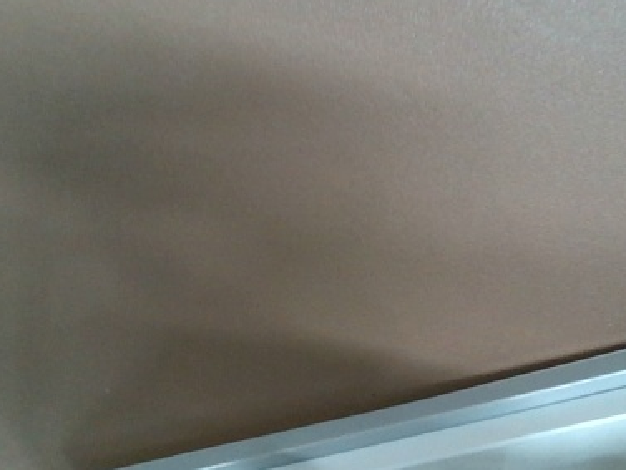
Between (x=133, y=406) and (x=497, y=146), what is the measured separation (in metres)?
0.14

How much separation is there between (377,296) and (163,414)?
0.08 metres

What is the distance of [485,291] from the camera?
0.607 feet

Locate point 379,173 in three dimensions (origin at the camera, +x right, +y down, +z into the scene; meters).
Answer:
(0.018, -0.017, 0.176)

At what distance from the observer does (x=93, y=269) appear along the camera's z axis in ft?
0.63

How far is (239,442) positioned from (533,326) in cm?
9.5

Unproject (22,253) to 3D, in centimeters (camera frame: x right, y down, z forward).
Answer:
(-8.5, 0.6, 19.2)

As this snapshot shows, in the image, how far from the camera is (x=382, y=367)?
196 mm

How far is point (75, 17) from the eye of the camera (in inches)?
6.62

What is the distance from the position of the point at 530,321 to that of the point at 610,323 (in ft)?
0.08

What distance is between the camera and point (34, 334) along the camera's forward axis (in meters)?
0.20

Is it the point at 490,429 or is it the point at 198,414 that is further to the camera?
the point at 198,414

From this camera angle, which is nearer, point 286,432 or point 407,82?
point 407,82

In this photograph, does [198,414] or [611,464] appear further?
[198,414]

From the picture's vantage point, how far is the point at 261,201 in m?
0.18

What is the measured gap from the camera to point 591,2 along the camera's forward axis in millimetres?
157

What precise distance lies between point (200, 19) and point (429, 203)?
0.251 feet

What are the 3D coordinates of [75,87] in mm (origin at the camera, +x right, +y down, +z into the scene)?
(-62, -39, 174)

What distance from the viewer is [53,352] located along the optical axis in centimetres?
20.3

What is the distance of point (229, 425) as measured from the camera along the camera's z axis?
0.21 metres

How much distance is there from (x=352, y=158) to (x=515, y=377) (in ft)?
0.26
